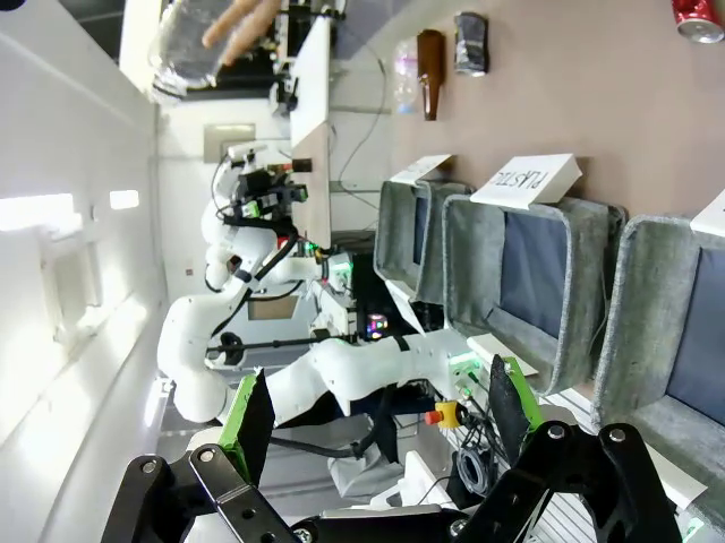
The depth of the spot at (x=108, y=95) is 308 centimeters.
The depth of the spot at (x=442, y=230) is 70 centimeters.
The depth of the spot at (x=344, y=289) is 200 centimeters.
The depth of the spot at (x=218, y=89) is 529 centimeters.
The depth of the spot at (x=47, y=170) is 207 centimeters.
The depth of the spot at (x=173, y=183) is 520 centimeters.
